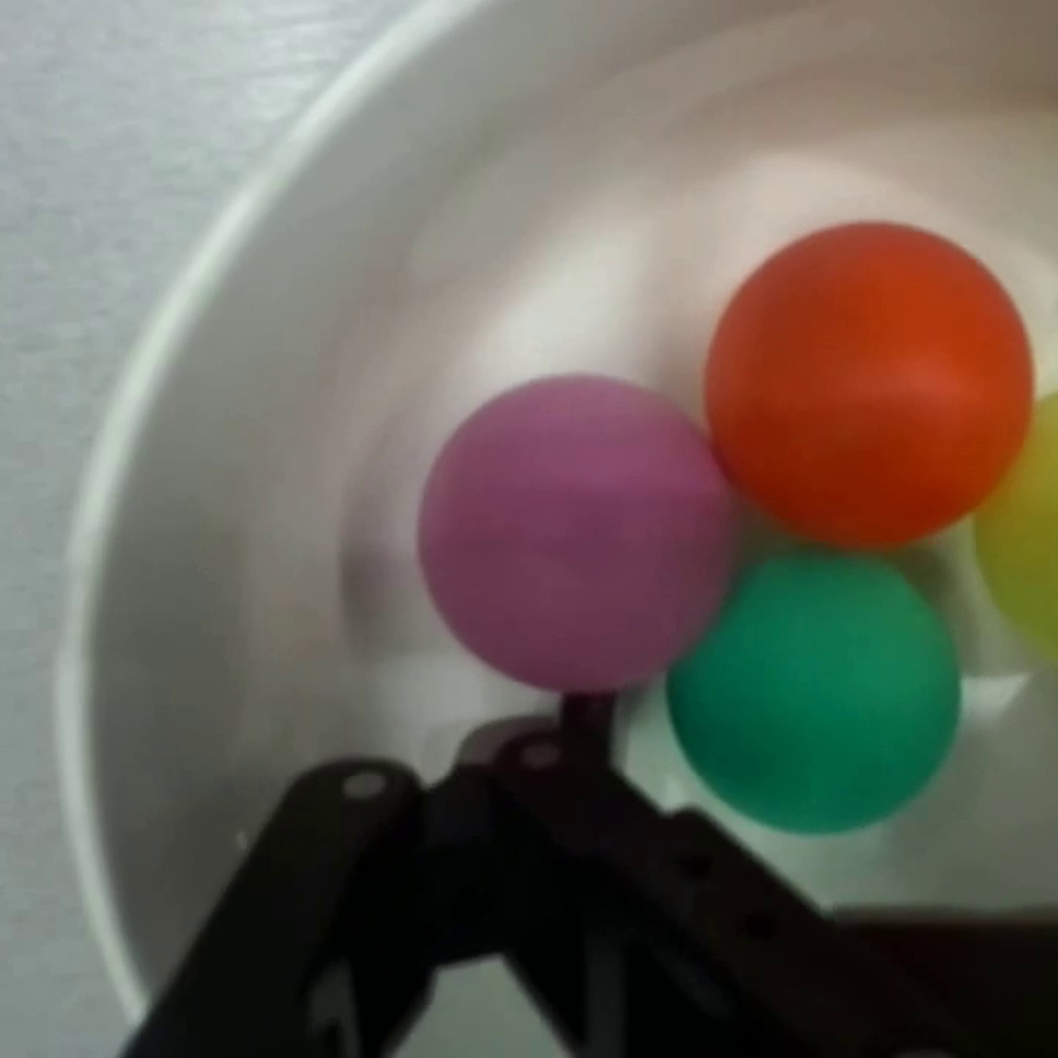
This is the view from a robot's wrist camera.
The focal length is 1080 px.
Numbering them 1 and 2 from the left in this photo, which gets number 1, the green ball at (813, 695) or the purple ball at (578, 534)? The purple ball.
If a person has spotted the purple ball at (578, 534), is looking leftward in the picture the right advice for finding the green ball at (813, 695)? No.
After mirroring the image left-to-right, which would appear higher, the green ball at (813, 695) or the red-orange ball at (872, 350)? The red-orange ball.
